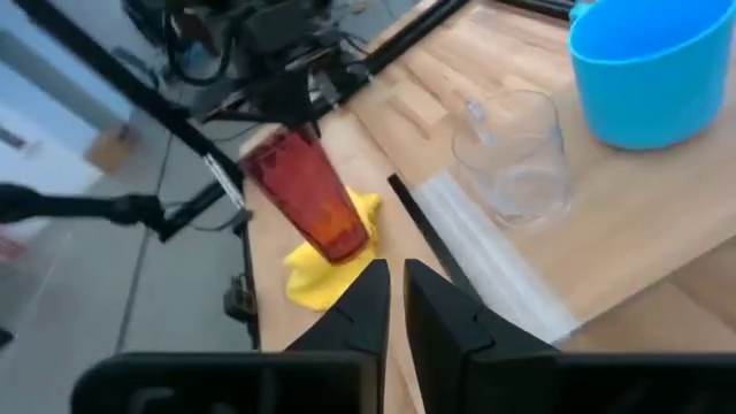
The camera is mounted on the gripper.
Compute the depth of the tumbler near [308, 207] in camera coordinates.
About 0.408m.
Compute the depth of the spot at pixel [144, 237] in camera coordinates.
About 3.089m.
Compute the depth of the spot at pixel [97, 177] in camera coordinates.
About 4.890m.
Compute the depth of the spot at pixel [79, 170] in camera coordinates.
About 4.703m.
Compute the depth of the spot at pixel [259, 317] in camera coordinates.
About 0.623m.
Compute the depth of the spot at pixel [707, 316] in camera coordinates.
About 0.214m.
